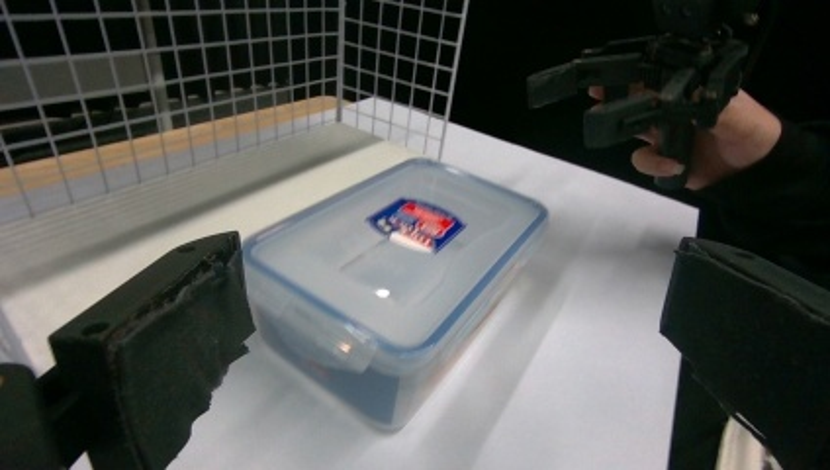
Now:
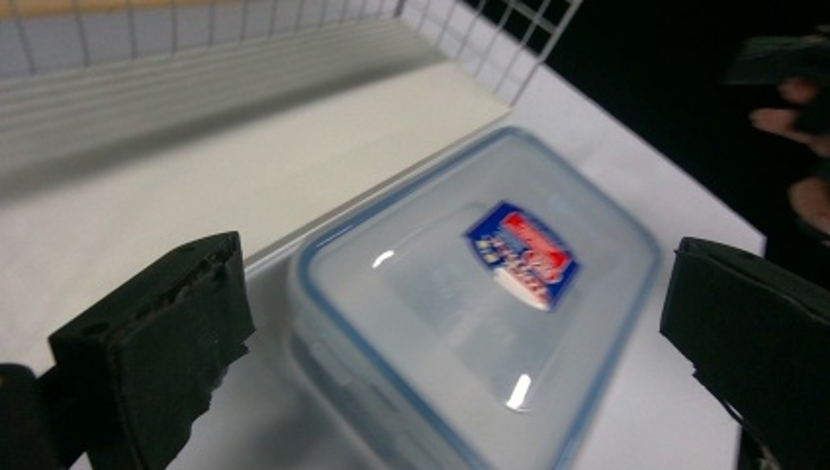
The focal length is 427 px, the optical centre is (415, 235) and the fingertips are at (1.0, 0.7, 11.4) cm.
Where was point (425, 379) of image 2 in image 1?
[332, 297]
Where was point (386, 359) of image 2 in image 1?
[303, 289]
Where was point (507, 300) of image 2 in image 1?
[399, 250]
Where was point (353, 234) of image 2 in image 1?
[284, 229]
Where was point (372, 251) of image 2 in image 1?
[298, 237]
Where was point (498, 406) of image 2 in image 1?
[389, 306]
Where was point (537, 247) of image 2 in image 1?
[427, 219]
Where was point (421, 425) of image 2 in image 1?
[330, 323]
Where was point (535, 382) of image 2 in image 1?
[420, 292]
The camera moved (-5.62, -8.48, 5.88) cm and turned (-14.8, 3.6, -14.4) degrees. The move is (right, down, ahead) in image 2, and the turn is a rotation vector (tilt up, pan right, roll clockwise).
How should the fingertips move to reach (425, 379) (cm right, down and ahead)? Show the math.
Same point in image 1: (332, 297)
Lens distortion: small
Without the rotation = (332, 297) rotated by (14.8, -3.6, 14.4) degrees = (305, 161)
Shift in y = 161 - 379 = -218 px
Pixels from centre = 161 - 235 = -74 px
Depth = (focal length · move down - pixels from centre · move ahead) / shift = (427 · (-8.48) - (-74) · 5.88) / (-218) = (-3620.96 - (-435.12)) / (-218) = -3185.84 / (-218) = 14.6 cm
Right of the camera = (x - centre x) · depth / focal length = (425 - 415) · 14.6 / 427 = 0.3 cm
Down from the camera = (y - centre y) · depth / focal length = (379 - 235) · 14.6 / 427 = 4.9 cm
Offset = (right, down, depth) - fingertips = (0.3, 4.9, 14.6) - (1.0, 0.7, 11.4) = (-0.7, 4.2, 3.2) cm
Between the fingers? no
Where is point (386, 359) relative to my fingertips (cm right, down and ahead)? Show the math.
Same point in image 1: (303, 289)
Lens distortion: small
Without the rotation = (303, 289) rotated by (14.8, -3.6, 14.4) degrees = (277, 145)
Shift in y = 145 - 359 = -214 px
Pixels from centre = 145 - 235 = -90 px
Depth = (focal length · move down - pixels from centre · move ahead) / shift = (427 · (-8.48) - (-90) · 5.88) / (-214) = (-3620.96 - (-529.2)) / (-214) = -3091.76 / (-214) = 14.4 cm
Right of the camera = (x - centre x) · depth / focal length = (386 - 415) · 14.4 / 427 = -1.0 cm
Down from the camera = (y - centre y) · depth / focal length = (359 - 235) · 14.4 / 427 = 4.2 cm
Offset = (right, down, depth) - fingertips = (-1.0, 4.2, 14.4) - (1.0, 0.7, 11.4) = (-2.0, 3.5, 3.0) cm
Between the fingers? no
